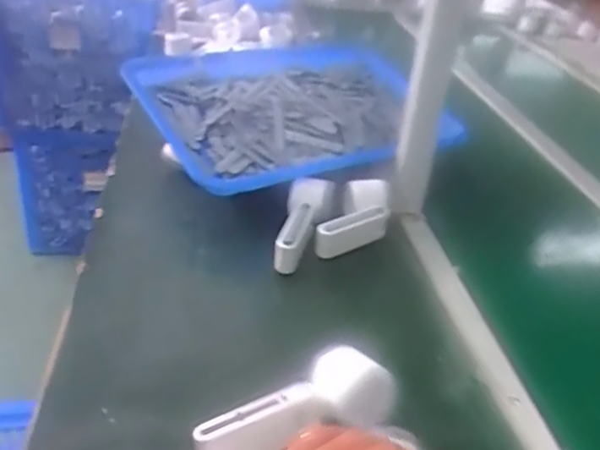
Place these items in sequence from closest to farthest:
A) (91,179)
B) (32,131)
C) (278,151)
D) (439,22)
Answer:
1. (439,22)
2. (278,151)
3. (32,131)
4. (91,179)

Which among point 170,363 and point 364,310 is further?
point 364,310

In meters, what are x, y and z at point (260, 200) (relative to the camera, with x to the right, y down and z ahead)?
(-0.047, -0.030, 0.730)

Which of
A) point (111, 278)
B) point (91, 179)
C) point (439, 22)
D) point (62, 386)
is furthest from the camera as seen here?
point (91, 179)

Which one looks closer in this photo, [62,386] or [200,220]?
[62,386]

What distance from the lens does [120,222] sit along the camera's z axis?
2.299 feet

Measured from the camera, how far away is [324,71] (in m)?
0.917

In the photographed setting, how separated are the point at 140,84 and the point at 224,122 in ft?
0.436

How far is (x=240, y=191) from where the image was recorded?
0.721 metres

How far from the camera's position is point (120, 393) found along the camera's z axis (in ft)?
1.740

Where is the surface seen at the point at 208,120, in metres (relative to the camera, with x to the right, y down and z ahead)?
(-0.117, -0.134, 0.774)

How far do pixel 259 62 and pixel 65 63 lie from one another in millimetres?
409

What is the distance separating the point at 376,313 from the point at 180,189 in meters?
0.282

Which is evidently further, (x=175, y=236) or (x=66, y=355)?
(x=175, y=236)

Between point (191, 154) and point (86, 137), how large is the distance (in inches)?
26.42

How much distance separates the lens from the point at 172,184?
2.448ft

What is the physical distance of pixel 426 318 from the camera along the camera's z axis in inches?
24.39

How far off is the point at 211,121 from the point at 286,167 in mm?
121

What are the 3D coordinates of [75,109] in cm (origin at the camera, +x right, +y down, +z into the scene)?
(-46.4, -23.9, 125.2)

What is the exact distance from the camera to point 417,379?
1.908 feet

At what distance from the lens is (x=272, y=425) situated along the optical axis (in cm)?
46.1

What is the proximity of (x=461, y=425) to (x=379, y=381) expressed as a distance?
103 millimetres

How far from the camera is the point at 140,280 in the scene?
64.2 centimetres
